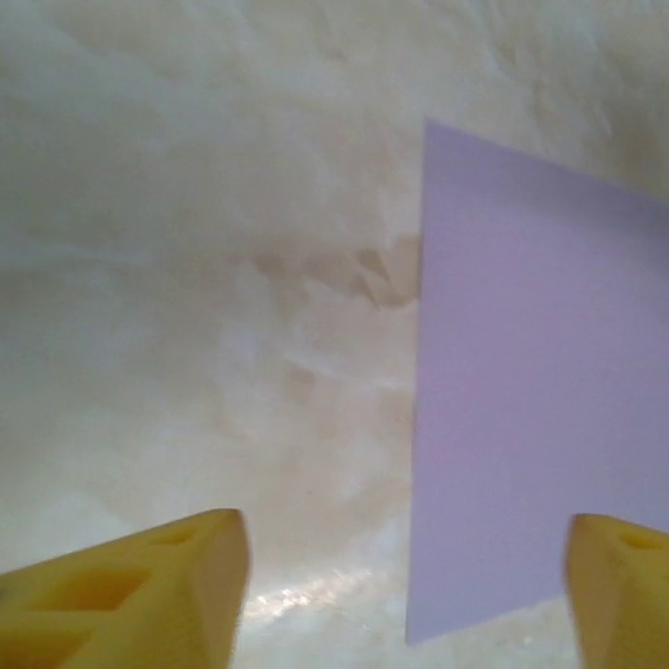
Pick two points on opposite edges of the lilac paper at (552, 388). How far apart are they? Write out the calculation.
True size ≈ 19.5 cm
Edges: (545, 598), (561, 167)
Size in the image = √((561 − 545)² + (598 − 167)²) = 431 px
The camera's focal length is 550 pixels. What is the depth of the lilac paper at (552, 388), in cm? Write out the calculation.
Depth = focal length × true size / size in the image = 550 × 19.5 / 431 = 24.9 cm
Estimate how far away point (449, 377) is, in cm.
21.2
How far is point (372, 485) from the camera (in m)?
0.192
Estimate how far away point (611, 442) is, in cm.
27.1
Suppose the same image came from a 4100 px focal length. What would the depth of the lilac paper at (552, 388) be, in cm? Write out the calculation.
Depth = focal length × true size / size in the image = 4100 × 19.5 / 431 = 185.5 cm
